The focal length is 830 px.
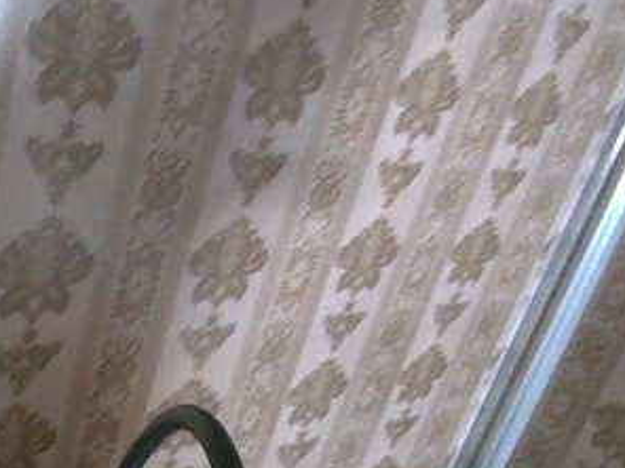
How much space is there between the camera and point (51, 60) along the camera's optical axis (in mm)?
426

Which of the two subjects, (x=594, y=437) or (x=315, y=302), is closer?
(x=315, y=302)

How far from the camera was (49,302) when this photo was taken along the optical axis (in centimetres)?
49.3

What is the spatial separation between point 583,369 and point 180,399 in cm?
45.7

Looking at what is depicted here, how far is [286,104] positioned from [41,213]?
17.6 cm

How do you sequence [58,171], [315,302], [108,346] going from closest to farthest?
[58,171]
[108,346]
[315,302]

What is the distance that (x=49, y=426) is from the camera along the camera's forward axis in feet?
1.766

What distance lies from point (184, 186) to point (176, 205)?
14mm

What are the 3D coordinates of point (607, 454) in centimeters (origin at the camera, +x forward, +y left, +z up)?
(85.0, -29.6, -22.4)

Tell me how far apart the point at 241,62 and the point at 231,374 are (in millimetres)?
250

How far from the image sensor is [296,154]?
0.569m

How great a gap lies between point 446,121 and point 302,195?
13.9 cm

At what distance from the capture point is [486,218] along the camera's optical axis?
0.754m

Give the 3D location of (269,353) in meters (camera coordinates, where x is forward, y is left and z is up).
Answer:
(0.650, 0.035, -0.095)

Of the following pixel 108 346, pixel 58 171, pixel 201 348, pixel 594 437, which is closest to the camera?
pixel 58 171

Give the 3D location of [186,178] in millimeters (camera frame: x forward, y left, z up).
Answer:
(519, 80, 35)

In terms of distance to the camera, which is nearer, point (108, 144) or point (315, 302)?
point (108, 144)

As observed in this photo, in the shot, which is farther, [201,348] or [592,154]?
[592,154]

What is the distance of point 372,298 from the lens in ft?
2.302

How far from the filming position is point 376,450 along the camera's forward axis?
32.54 inches

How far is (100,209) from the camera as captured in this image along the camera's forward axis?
1.600 feet

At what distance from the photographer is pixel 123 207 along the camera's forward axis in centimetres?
49.7

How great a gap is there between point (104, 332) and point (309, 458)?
0.984ft
